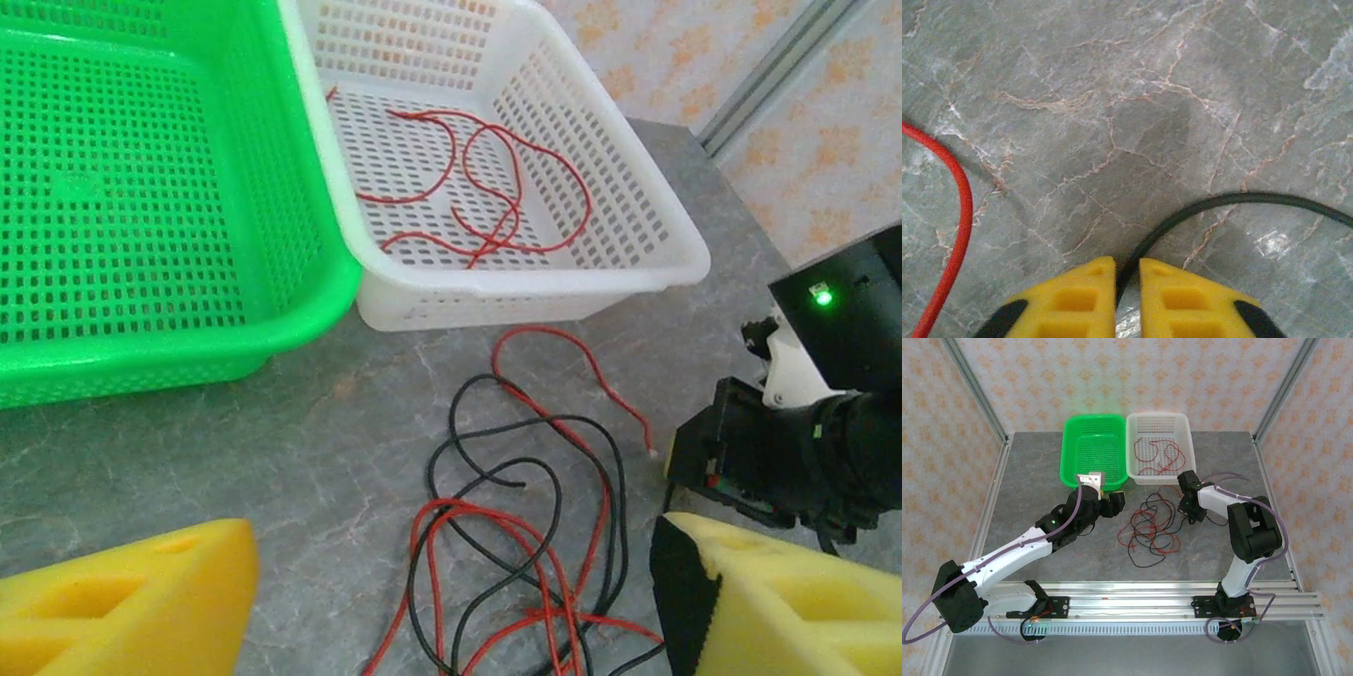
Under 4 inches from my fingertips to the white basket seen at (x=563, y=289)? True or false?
false
